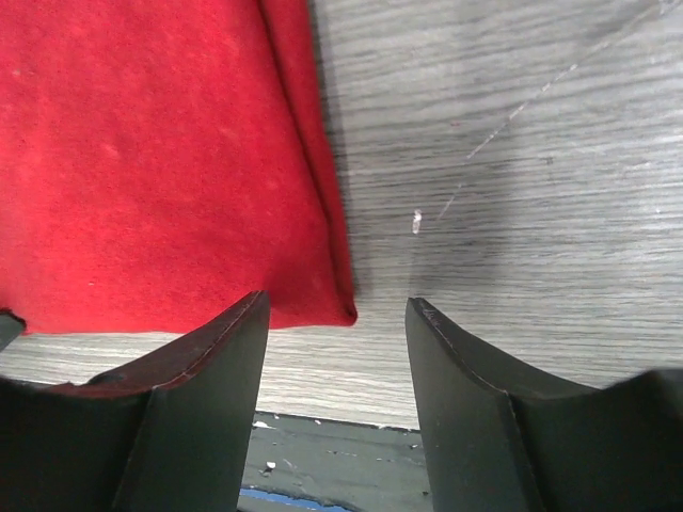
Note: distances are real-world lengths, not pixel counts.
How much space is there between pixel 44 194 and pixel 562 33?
0.20 metres

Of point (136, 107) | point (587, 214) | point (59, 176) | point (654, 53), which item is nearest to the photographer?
point (654, 53)

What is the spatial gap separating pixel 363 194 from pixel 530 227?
55 mm

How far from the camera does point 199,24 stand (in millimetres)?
129

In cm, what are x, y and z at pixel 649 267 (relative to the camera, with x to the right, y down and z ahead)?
(9.3, 0.4, 12.5)

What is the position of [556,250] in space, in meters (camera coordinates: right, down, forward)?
(0.068, -0.002, 0.132)

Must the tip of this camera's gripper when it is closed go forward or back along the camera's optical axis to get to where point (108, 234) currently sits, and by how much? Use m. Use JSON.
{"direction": "forward", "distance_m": 0.026}

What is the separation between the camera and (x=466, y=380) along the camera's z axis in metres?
0.08

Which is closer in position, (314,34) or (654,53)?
(654,53)

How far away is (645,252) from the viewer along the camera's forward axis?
0.406 feet

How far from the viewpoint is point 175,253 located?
0.556ft

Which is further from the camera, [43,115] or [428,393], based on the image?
[43,115]

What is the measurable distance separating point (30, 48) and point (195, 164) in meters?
0.07

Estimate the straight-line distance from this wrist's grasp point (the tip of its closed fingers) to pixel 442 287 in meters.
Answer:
0.04

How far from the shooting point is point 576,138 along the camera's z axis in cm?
11.8

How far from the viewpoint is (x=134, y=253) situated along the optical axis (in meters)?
0.17

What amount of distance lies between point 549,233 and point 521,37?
57mm

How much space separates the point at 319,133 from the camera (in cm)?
13.7

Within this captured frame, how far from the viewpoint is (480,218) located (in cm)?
13.5

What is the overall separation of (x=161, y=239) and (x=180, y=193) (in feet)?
0.08

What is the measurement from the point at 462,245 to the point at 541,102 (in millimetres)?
49

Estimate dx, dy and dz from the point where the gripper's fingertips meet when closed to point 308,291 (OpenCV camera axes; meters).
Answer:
(-0.010, -0.004, 0.010)

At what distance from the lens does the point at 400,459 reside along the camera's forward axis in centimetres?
19.1

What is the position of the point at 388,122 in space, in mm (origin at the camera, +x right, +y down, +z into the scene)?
(15, -42, 132)

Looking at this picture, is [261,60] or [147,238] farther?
[147,238]

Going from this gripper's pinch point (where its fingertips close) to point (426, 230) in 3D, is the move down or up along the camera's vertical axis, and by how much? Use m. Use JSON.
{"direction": "up", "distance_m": 0.026}

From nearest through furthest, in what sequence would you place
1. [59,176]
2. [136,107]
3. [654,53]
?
[654,53], [136,107], [59,176]
